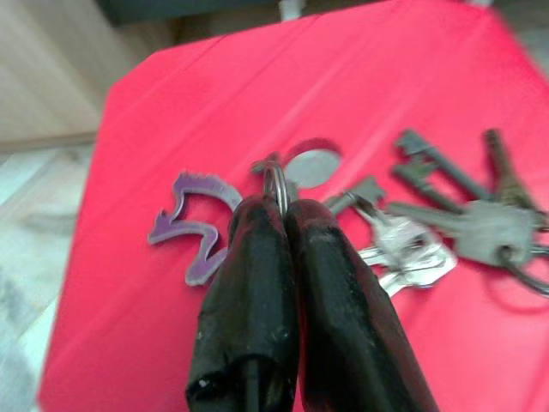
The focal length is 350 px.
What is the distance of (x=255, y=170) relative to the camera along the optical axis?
17.9cm

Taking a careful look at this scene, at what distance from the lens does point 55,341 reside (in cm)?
15.9

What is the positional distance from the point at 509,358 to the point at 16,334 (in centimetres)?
81.9

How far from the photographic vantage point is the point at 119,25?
2.414 ft

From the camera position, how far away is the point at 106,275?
0.169 metres

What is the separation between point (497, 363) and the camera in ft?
0.354

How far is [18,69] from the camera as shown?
0.623 metres

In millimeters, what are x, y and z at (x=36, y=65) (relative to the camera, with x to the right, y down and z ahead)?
(-419, -245, 613)

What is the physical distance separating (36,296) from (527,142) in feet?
2.746

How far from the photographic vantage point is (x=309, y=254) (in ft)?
0.216

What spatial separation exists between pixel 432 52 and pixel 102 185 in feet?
0.662

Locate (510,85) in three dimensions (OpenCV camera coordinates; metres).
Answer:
(0.121, -0.060, 0.172)

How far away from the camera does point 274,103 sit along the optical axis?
7.85 inches

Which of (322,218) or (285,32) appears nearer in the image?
(322,218)

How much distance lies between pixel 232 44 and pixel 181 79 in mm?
42

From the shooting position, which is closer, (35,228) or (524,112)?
(524,112)

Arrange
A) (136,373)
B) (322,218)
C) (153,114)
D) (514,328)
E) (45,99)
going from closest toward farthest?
(322,218)
(514,328)
(136,373)
(153,114)
(45,99)

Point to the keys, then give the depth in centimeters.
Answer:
[429,233], 13.9 centimeters
